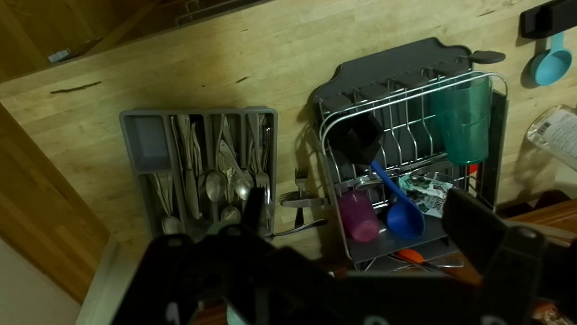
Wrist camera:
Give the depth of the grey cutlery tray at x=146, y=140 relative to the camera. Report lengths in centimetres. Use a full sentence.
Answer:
The estimated depth of the grey cutlery tray at x=146, y=140 from the camera is 60cm.
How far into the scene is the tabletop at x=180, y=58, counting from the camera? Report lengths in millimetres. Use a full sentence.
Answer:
The estimated depth of the tabletop at x=180, y=58 from the camera is 540mm.
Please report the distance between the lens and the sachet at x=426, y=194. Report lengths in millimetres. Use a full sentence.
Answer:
The z-distance from the camera to the sachet at x=426, y=194 is 644mm.
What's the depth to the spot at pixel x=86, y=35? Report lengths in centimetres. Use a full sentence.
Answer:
The spot at pixel x=86, y=35 has a depth from the camera of 131cm.
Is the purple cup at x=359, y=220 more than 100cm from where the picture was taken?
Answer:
no
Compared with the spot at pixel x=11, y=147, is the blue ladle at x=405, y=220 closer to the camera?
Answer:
yes
